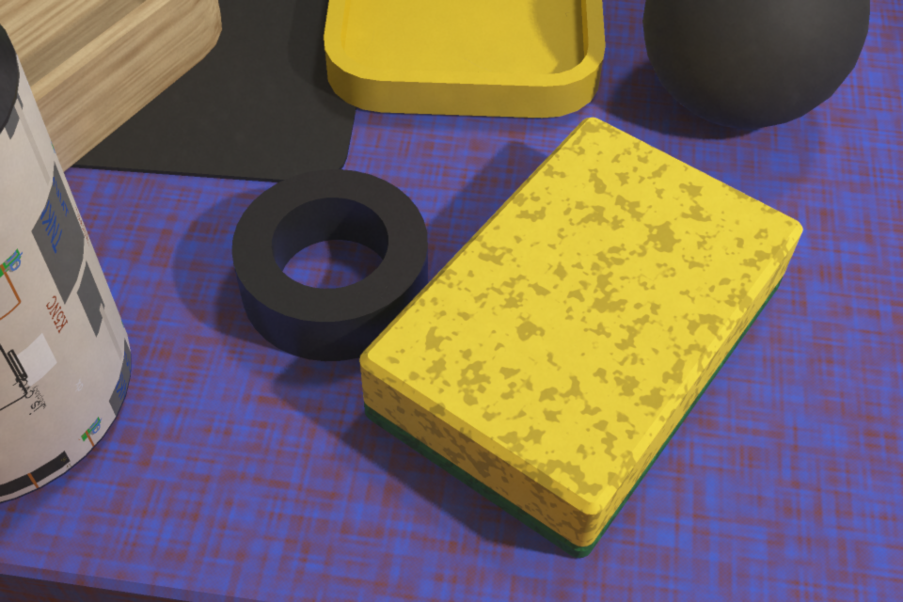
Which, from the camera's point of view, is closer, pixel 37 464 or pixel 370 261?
pixel 37 464

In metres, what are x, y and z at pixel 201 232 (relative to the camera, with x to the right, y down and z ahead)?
(-0.074, -0.020, 0.331)

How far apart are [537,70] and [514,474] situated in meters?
0.159

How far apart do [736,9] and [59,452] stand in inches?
8.45

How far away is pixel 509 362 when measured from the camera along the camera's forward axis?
27.3 cm

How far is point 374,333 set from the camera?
30.0 centimetres

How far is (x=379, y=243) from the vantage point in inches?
12.67

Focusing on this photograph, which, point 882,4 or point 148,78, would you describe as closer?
point 148,78

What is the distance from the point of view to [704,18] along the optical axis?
0.315 metres

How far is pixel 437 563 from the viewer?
0.272 metres

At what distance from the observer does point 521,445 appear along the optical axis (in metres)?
0.260

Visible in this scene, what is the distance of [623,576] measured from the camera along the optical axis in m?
0.271

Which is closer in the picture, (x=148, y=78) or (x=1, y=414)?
(x=1, y=414)

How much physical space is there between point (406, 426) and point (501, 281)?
4.4 centimetres

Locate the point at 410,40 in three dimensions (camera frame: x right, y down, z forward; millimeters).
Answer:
(-14, -87, 375)

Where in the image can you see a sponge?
(578, 330)

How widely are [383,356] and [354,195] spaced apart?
0.202 ft

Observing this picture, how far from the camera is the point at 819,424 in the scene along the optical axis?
11.66 inches
